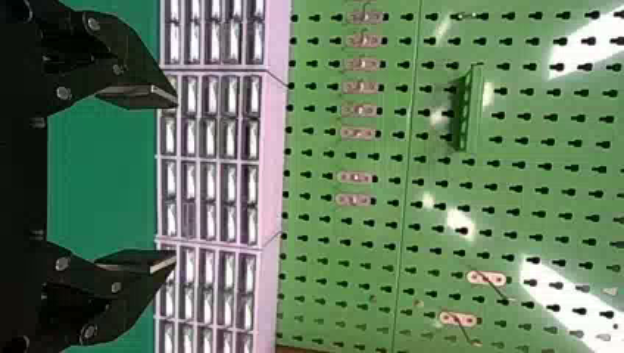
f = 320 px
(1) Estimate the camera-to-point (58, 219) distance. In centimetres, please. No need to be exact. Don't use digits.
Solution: forty-three centimetres
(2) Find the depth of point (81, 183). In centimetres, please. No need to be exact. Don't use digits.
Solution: forty-seven centimetres
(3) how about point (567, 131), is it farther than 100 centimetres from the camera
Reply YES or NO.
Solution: NO
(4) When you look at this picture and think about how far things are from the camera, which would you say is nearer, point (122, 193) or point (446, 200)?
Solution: point (122, 193)
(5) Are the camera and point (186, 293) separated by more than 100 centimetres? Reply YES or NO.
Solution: NO
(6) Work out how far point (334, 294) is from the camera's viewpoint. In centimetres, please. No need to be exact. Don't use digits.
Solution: seventy-five centimetres
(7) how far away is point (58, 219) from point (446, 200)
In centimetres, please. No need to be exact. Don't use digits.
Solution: sixty-nine centimetres
